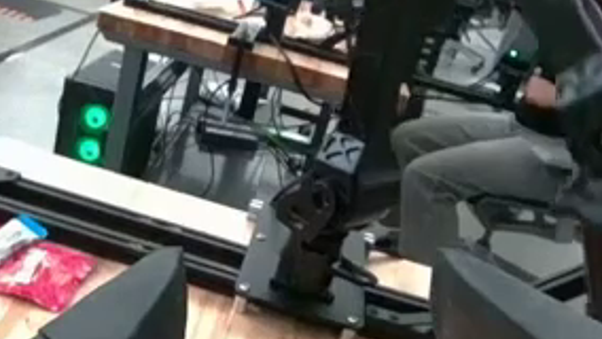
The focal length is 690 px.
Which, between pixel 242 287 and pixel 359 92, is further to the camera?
pixel 242 287

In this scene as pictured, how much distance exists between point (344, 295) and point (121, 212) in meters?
0.250

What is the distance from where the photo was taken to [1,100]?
3071mm

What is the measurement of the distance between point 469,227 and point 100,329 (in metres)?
2.194

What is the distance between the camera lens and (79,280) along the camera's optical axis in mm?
619

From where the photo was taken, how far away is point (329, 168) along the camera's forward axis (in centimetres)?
61.5

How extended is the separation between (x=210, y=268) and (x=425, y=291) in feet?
0.797

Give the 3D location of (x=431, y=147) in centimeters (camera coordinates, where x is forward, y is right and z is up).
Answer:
(215.6, 39.7, 6.9)

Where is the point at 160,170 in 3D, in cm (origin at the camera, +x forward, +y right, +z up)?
(240.7, -50.3, -0.4)

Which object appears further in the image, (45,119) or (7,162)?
(45,119)

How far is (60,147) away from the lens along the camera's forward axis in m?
2.214

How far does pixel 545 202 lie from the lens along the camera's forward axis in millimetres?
2069

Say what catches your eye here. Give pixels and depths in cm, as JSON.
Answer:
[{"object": "table", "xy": [187, 34], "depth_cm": 163.7}]

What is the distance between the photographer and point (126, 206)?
755mm

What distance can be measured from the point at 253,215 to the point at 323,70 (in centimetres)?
86.4

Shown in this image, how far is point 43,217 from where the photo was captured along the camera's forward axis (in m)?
0.676

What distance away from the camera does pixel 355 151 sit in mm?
614

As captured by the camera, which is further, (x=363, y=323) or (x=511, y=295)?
(x=363, y=323)
